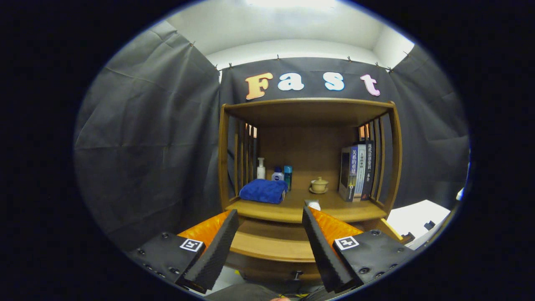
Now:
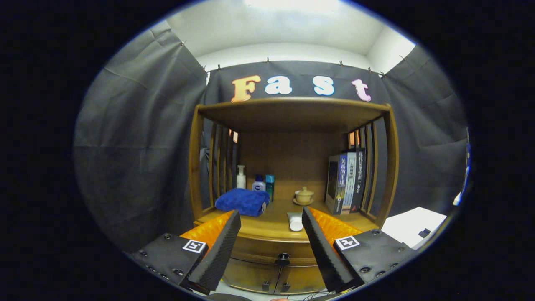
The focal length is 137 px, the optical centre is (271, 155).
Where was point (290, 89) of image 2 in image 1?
[302, 85]
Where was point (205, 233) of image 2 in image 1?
on the gripper
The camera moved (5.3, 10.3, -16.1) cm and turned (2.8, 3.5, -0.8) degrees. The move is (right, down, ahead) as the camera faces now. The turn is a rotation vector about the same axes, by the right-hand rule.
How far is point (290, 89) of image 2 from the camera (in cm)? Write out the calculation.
In image 1: (302, 85)
Lens distortion: too large to triangulate
Estimated depth ~ 128.9 cm
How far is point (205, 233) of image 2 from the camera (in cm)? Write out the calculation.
In image 1: it moves with the camera, so can't triangulate
Estimated depth ~ 8.5 cm
